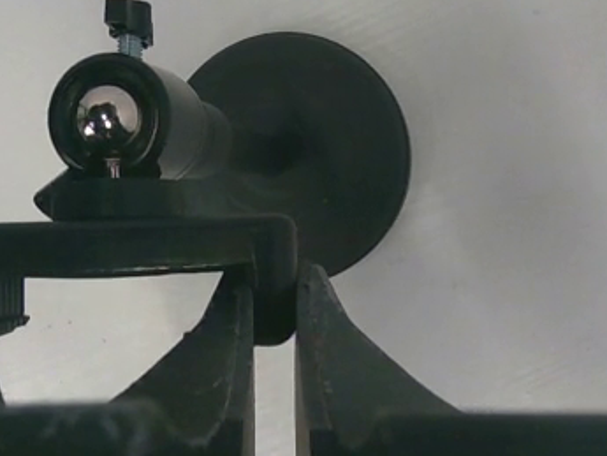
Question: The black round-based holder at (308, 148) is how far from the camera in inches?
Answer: 11.9 in

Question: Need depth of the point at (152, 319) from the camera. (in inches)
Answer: 12.8 in

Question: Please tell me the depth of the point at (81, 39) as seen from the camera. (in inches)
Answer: 13.2 in

